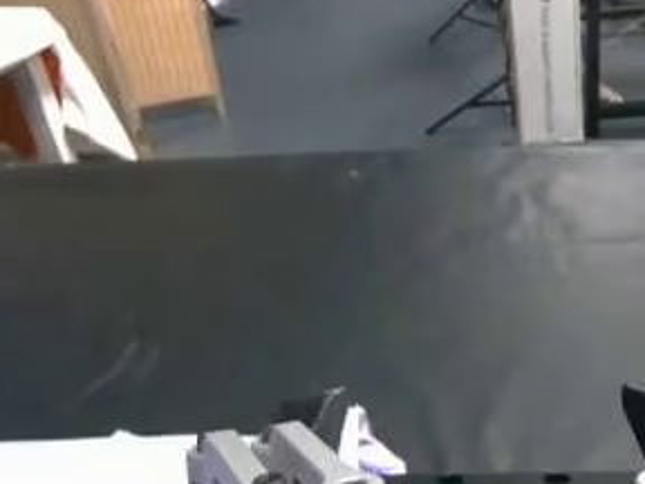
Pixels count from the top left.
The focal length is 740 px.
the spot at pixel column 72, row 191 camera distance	62.2cm
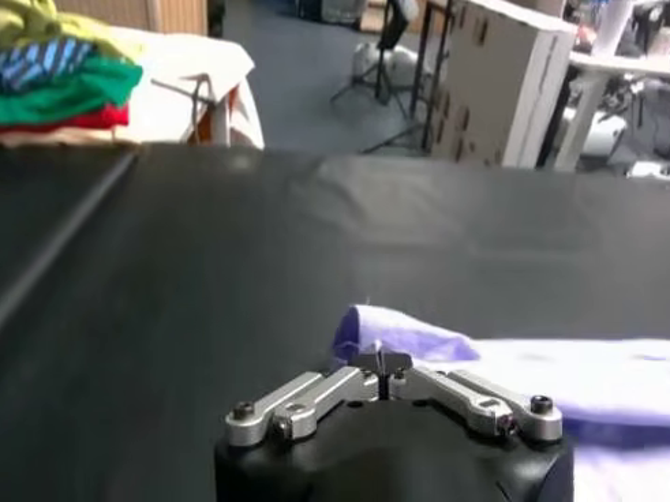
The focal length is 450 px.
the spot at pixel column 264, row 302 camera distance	33.1cm
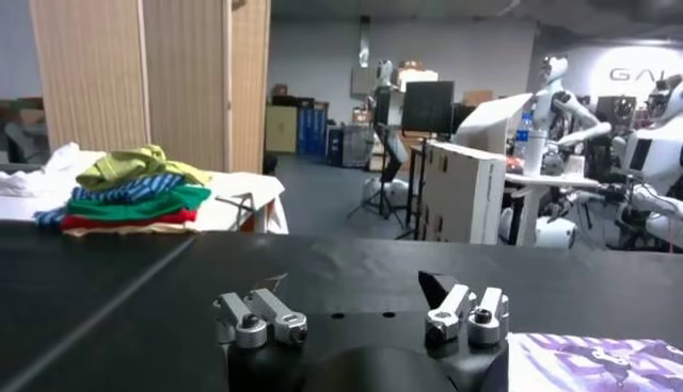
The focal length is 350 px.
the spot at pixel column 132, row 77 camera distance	201.2cm
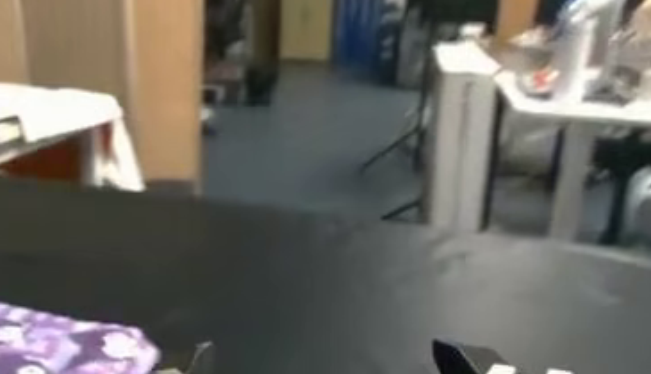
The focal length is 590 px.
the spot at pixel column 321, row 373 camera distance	39.9cm
